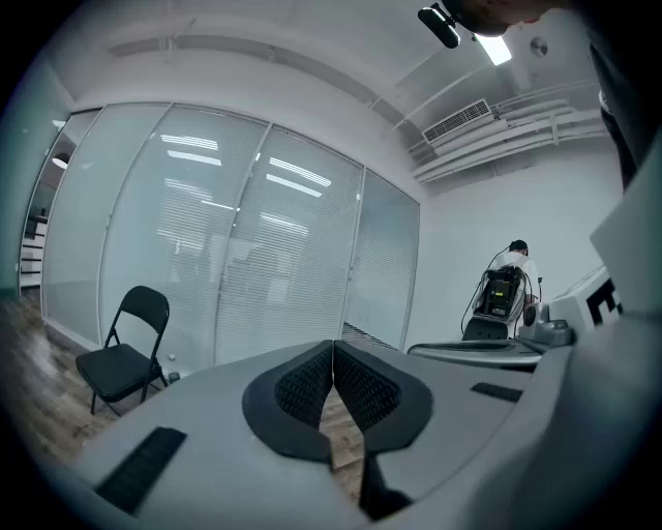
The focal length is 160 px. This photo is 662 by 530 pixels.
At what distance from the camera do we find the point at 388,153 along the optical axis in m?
1.890

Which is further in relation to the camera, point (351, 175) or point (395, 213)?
point (395, 213)

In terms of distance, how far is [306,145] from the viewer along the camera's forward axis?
1.340 m

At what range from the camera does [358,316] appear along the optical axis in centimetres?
157.0

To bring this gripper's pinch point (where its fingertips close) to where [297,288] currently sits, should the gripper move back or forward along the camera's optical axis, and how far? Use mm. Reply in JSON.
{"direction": "forward", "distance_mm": 1178}

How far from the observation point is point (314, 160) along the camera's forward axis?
4.528 feet

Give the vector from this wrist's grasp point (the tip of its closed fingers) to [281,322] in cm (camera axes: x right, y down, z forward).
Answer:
(-43.3, 43.1, 110.6)

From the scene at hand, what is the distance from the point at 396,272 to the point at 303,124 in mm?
2003

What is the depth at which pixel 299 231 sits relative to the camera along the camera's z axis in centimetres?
130.6

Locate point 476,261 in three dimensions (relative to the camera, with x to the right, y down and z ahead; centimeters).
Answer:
(180.9, -3.5, 156.6)

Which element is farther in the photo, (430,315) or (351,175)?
(430,315)

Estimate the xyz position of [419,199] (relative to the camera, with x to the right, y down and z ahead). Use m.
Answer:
(1.349, -1.016, 2.159)

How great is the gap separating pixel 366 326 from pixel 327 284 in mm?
685

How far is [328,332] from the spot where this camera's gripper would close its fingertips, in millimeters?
1430

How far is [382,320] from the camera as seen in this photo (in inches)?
68.19

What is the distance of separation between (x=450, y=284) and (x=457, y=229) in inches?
30.67

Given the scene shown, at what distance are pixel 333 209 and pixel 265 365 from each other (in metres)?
1.510

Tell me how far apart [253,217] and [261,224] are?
0.076 meters

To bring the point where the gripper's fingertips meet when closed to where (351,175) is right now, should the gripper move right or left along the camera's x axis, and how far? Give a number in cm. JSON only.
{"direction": "right", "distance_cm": 19.0}

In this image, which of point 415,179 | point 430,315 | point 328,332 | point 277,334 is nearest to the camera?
point 277,334

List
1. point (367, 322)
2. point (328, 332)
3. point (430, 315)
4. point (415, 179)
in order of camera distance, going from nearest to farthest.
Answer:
point (328, 332) < point (367, 322) < point (430, 315) < point (415, 179)

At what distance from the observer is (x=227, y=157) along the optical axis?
0.999m

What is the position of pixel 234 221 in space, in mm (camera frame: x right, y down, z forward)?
(-757, -331, 1058)

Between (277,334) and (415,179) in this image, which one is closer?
(277,334)

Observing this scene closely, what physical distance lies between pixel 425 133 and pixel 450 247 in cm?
158.9

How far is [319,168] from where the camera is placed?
1398mm

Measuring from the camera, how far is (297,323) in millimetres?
1277
